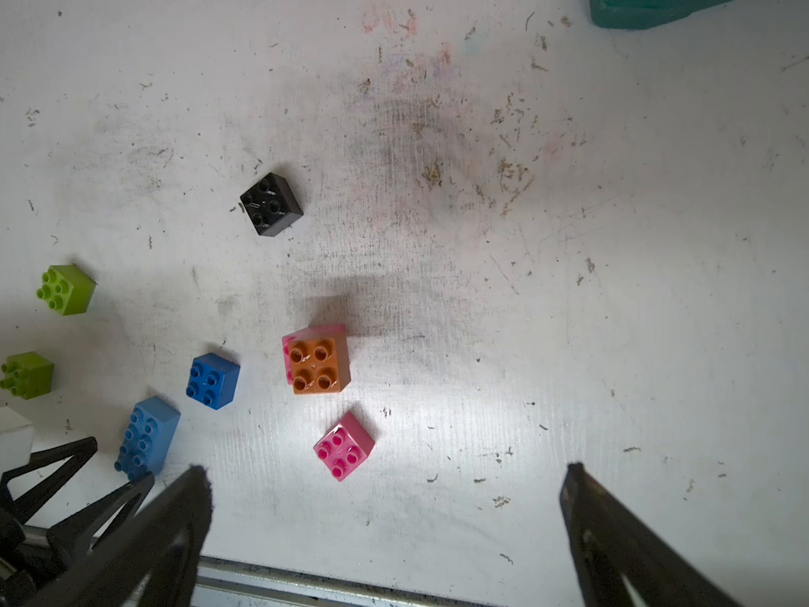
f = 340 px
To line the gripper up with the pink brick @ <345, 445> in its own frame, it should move 3.1 cm to the left and 11.5 cm down.
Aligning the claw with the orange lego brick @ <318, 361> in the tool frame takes 4.2 cm to the left and 3.4 cm down.
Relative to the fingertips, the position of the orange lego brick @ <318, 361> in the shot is higher.
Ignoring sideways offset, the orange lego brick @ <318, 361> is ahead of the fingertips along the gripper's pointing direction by 10.2 cm.
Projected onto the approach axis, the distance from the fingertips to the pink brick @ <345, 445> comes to 11.5 cm.
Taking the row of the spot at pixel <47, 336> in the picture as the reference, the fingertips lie below it.
